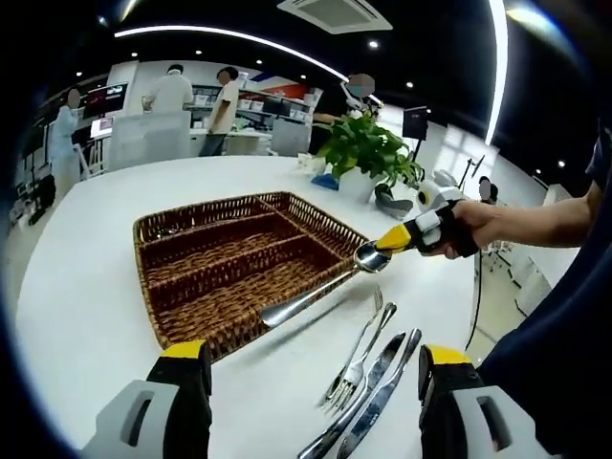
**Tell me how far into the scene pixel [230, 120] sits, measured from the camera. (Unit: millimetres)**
1816 mm

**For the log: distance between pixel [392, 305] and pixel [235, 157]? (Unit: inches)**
38.7 in

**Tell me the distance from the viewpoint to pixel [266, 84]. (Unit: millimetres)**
3663 mm

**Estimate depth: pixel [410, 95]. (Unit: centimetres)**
360.4 cm

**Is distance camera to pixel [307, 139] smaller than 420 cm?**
yes

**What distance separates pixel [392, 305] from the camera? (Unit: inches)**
12.1 in

